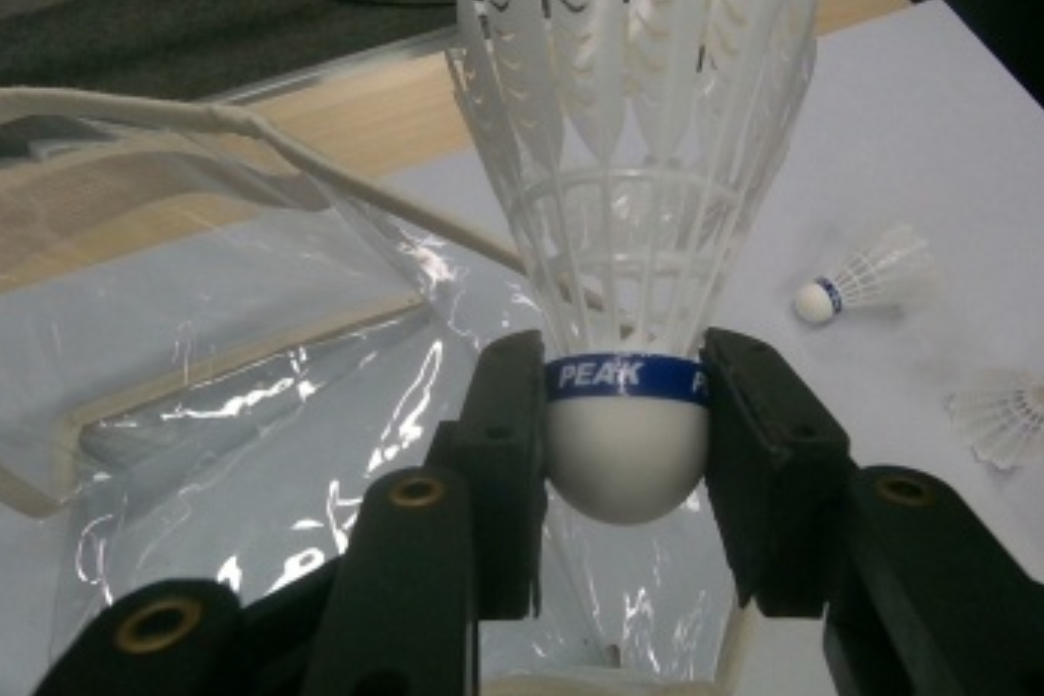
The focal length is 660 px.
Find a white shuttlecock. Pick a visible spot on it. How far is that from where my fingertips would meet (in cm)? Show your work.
Where the fingertips would meet: at (616, 388), depth ≈ 11.4 cm
White shuttlecock: at (888, 273), depth ≈ 40.4 cm
Ahead = object depth - fingertip depth = 40.4 - 11.4 = 29.0 cm
Right of the fingertips ≈ 19.3 cm
Down from the fingertips ≈ -5.2 cm
Straight-line distance = sqrt(ahead^2 + right^2 + down^2) = sqrt(29.0^2 + 19.3^2 + (-5.2)^2) = 35.2 cm
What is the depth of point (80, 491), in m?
0.308
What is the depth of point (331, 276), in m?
0.382
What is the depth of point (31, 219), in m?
0.243
